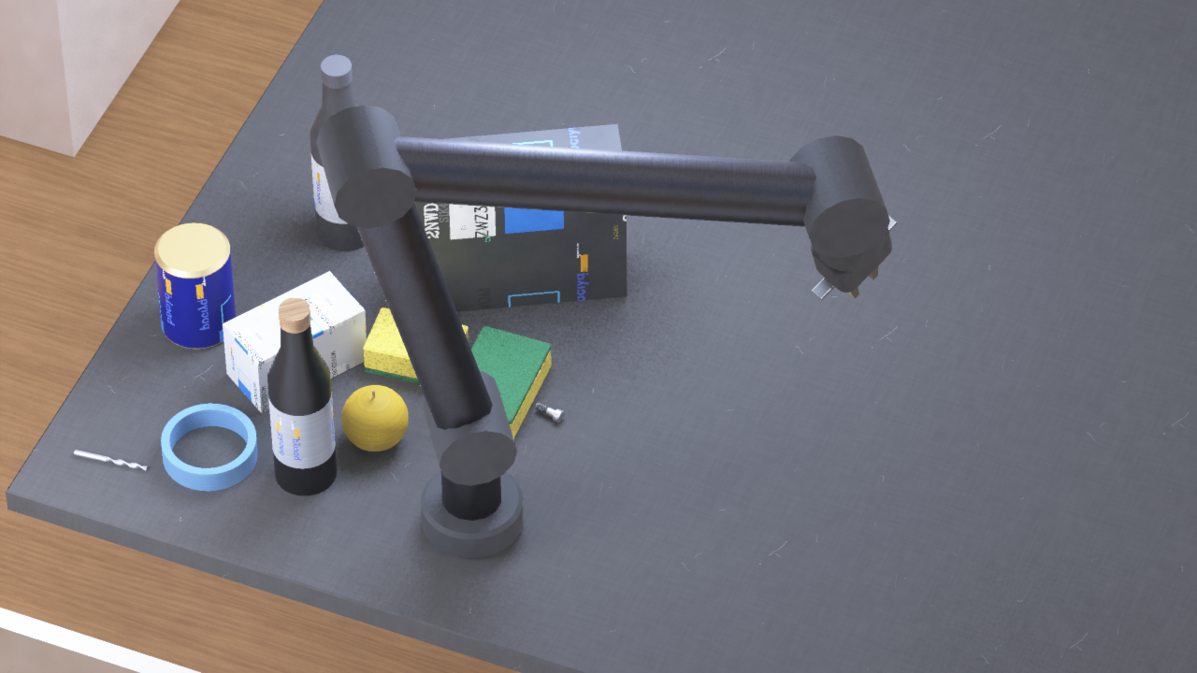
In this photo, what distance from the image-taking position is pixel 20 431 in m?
6.267

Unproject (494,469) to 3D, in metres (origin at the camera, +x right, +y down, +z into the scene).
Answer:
(-0.098, 0.125, 5.106)

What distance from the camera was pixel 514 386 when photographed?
17.359ft

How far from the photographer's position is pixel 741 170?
4.835 m

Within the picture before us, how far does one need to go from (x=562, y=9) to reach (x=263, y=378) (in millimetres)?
634

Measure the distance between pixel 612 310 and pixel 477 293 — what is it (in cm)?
13.6

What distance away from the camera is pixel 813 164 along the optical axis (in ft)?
15.906

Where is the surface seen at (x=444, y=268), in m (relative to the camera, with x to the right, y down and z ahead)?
(-0.151, -0.067, 5.355)

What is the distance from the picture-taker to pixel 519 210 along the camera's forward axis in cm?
530.7

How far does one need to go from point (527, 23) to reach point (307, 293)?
0.506m

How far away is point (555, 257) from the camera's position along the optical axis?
5.361 metres

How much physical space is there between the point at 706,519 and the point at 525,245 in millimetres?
342

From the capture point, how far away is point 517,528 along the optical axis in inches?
204.28

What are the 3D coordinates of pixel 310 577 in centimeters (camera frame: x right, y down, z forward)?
(-27.4, 22.8, 517.0)

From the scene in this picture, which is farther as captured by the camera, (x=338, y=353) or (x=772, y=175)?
(x=338, y=353)

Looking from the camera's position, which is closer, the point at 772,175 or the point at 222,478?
the point at 772,175

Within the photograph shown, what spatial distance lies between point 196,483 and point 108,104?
1.460m

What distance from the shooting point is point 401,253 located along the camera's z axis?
4.883 m

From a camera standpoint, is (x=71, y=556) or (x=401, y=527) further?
(x=71, y=556)

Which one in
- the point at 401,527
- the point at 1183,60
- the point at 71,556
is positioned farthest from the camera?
the point at 71,556

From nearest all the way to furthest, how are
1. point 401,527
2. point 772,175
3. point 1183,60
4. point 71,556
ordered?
point 772,175 < point 401,527 < point 1183,60 < point 71,556

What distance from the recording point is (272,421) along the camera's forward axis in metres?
5.186

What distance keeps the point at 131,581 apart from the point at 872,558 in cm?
121.9
